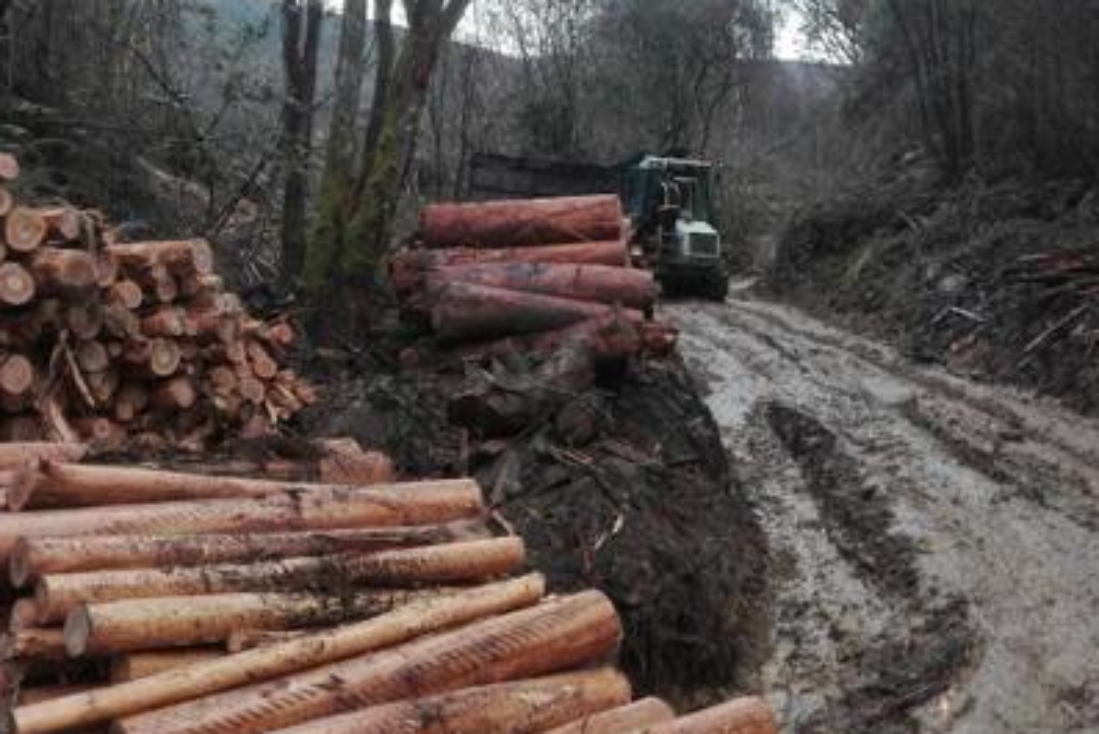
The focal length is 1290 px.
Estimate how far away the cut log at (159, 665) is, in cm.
432.4
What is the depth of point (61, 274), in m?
7.020
